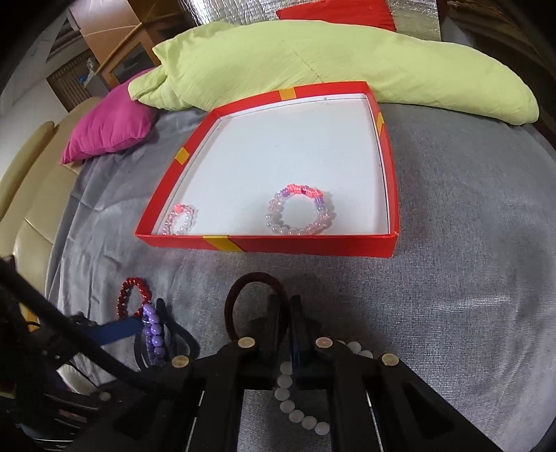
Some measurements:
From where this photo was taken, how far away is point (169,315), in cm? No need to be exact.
About 17 centimetres.
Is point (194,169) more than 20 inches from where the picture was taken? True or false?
False.
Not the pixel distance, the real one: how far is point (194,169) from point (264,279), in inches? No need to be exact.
About 9 inches.
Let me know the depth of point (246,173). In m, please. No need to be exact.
About 0.23 metres.
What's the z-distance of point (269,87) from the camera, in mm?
About 283 millimetres.
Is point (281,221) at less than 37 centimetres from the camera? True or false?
True.
